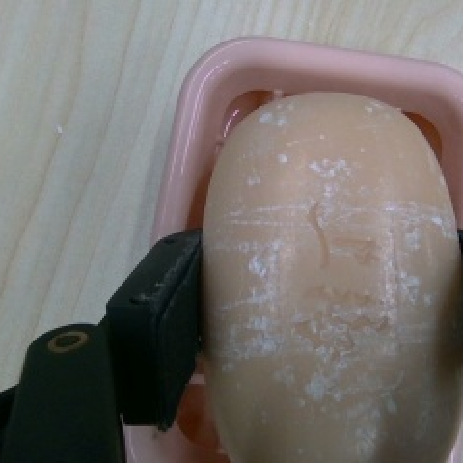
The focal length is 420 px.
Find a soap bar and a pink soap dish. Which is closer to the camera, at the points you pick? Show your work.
Soap bar: at (334, 328), depth ≈ 7.2 cm
Pink soap dish: at (255, 70), depth ≈ 11.2 cm
Comparison: 7.2 < 11.2
Answer: soap bar
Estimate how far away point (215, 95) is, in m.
0.114
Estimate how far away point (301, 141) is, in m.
0.082
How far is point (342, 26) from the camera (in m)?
0.147
